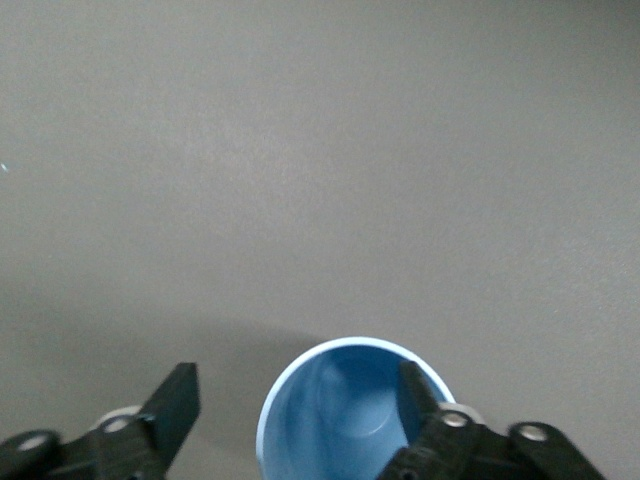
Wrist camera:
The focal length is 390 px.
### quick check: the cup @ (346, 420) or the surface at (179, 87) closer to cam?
cup @ (346, 420)

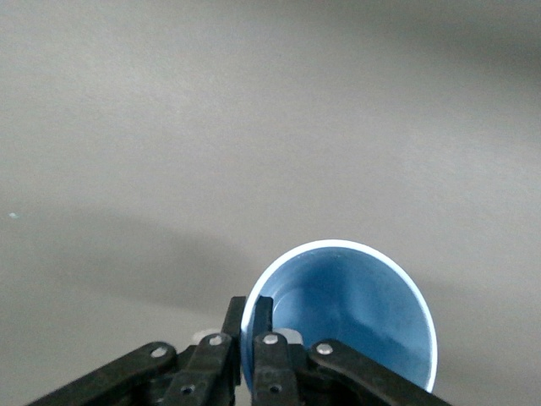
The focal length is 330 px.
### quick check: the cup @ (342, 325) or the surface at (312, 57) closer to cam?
cup @ (342, 325)

